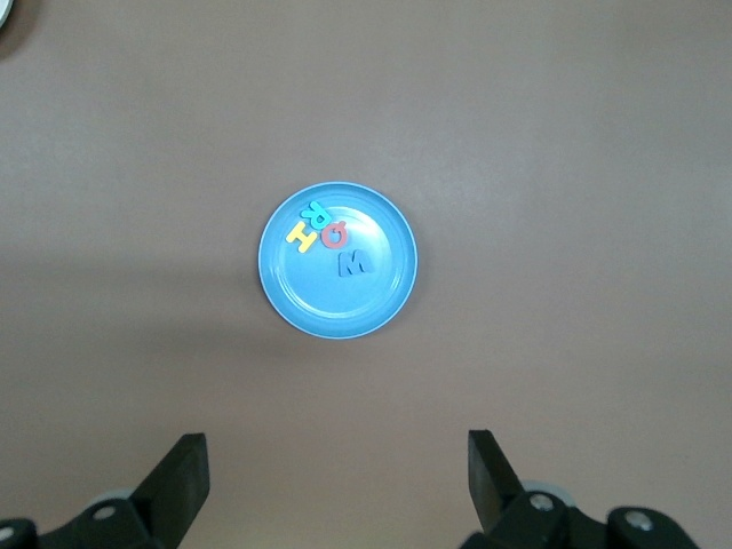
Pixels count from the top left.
Query: The blue plate at [336, 246]: still ahead of the fingertips after they advance 96 cm in the direction they face?
Result: Nope
Query: I'm aiming for the blue plate at [336, 246]: left or right from here?
Result: That's left.
